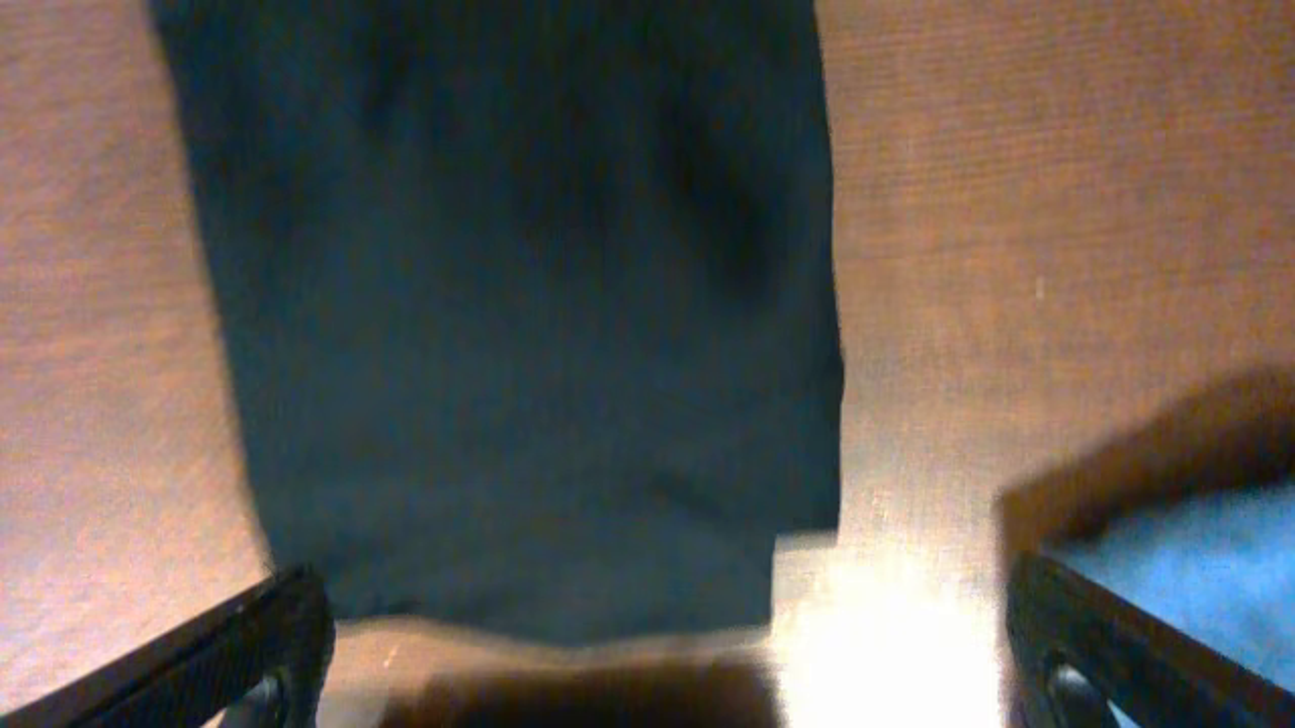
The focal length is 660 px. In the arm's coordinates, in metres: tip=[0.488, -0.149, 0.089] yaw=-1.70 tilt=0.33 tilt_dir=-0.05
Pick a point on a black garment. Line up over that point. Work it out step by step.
Black garment: at (514, 180)
Where the gripper would land: (651, 459)
Gap right in the picture ~ -0.037 m
Gap up in the picture ~ 0.075 m
Picture right, in the arm's axes = (cos(yaw), sin(yaw)) = (cos(-1.70), sin(-1.70)) = (-0.129, -0.992)
Picture up, in the arm's axes = (-sin(yaw), cos(yaw)) = (0.992, -0.129)
Move = gap right * picture right + gap up * picture up = -0.037 * (-0.129, -0.992) + 0.075 * (0.992, -0.129) = (0.079, 0.027) m
Target = tip + move = (0.488, -0.149) + (0.079, 0.027) = (0.567, -0.122) m
Distance to move = sqrt(0.079**2 + 0.027**2) = 0.083 m
Lined up before moving (within 0.02 m)? 0.083 >= 0.02, so no
